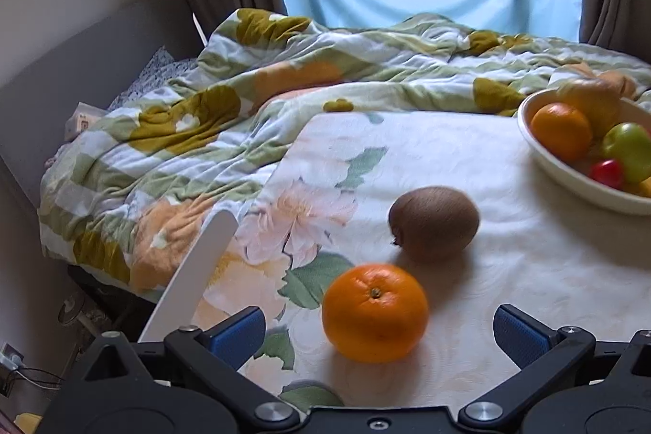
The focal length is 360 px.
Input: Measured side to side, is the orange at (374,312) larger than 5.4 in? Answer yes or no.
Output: No
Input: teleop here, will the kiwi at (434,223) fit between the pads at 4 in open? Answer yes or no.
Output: Yes
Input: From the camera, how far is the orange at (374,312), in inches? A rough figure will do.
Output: About 7 in
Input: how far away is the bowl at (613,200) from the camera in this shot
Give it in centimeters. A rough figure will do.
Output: About 23 cm
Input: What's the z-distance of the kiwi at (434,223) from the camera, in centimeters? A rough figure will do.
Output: About 22 cm
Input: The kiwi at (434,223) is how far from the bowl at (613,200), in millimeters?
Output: About 142 mm
